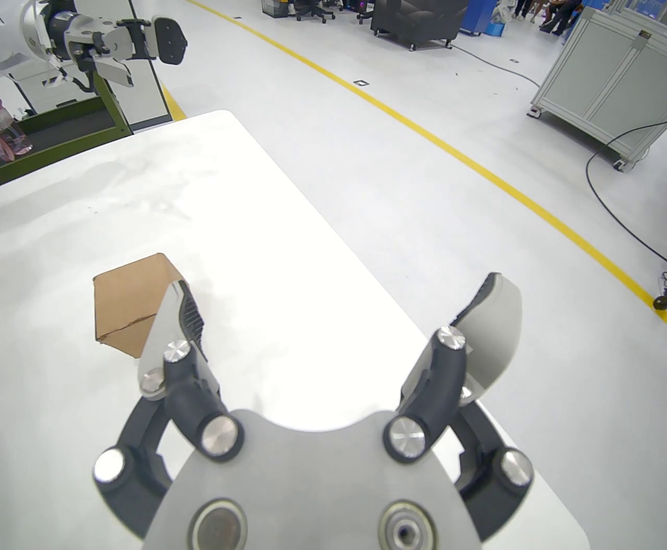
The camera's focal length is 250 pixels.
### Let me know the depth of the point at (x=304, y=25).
2.933 meters.

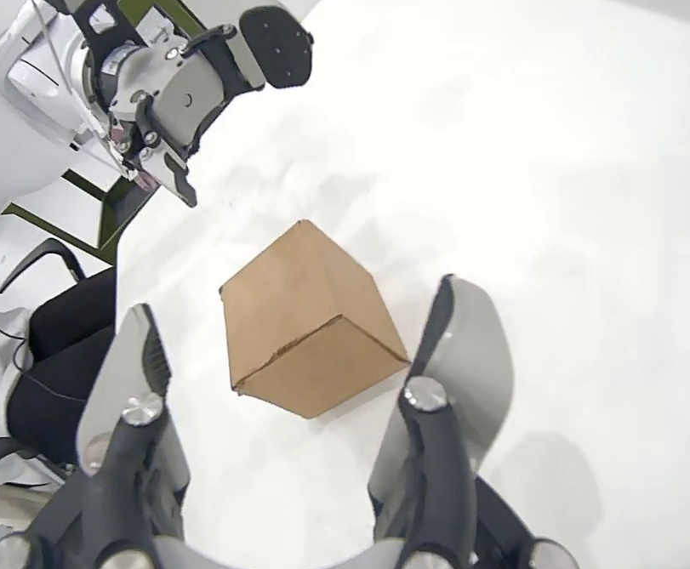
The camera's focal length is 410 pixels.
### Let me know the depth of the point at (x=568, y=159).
0.258 meters.

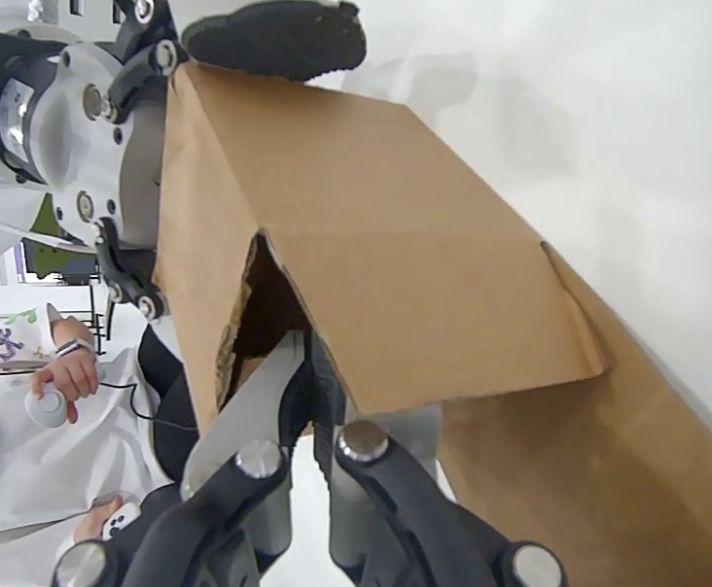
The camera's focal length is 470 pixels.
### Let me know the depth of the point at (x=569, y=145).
0.123 meters.

